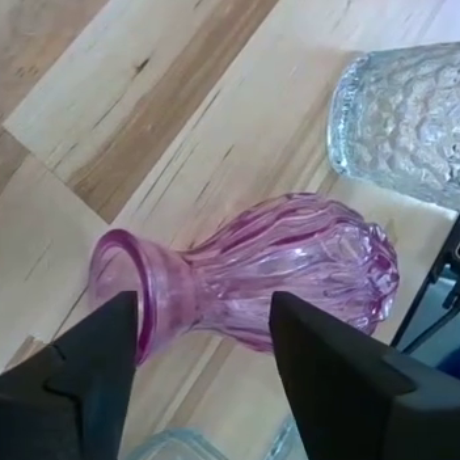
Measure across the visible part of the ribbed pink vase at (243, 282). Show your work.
Real size ~ 4.5 cm
Endpoints: (231, 220), (256, 350)
Size in pixels = sqrt((256 - 231)**2 + (350 - 220)**2) = 132 px
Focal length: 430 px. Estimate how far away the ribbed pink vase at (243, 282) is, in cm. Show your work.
Depth = focal length * real size / size in pixels = 430 * 4.5 / 132 = 14.7 cm
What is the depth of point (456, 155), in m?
0.15
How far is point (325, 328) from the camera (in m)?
0.08
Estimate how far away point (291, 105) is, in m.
0.17
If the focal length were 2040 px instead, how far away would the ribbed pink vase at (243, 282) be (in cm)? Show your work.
Depth = focal length * real size / size in pixels = 2040 * 4.5 / 132 = 69.5 cm
